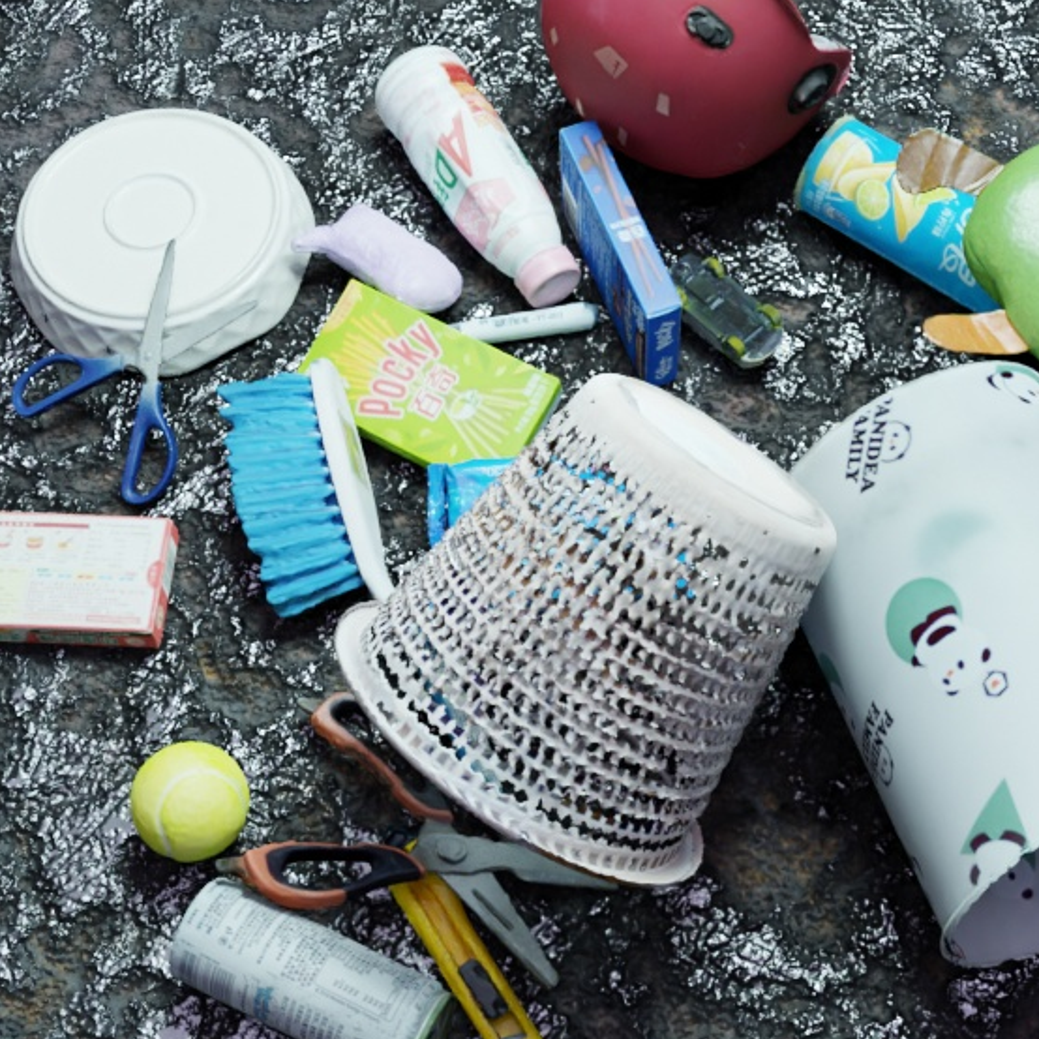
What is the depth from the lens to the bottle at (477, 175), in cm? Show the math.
Edge pixels: (399, 56), (562, 302)
True size across the view: about 19.7 cm
Size in pixels = sqrt((562 - 399)^2 + (302 - 56)^2) = 295 px
Focal length: about 1720 px
Depth = focal length * true size / size in pixels = 1720 * 19.7 / 295 = 114.9 cm
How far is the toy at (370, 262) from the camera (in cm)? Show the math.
Edge pixels: (311, 229), (457, 300)
True size across the view: about 10.7 cm
Size in pixels = sqrt((457 - 311)^2 + (300 - 229)^2) = 162 px
Depth = focal length * true size / size in pixels = 1720 * 10.7 / 162 = 113.6 cm
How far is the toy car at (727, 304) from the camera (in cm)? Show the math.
Edge pixels: (671, 265), (774, 355)
True size across the view: about 8.9 cm
Size in pixels = sqrt((774 - 671)^2 + (355 - 265)^2) = 137 px
Depth = focal length * true size / size in pixels = 1720 * 8.9 / 137 = 111.7 cm
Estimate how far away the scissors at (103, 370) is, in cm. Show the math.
Edge pixels: (168, 242), (168, 487)
True size across the view: about 15.4 cm
Size in pixels = 487 - 242 = 245 px
Depth = focal length * true size / size in pixels = 1720 * 15.4 / 245 = 108.1 cm
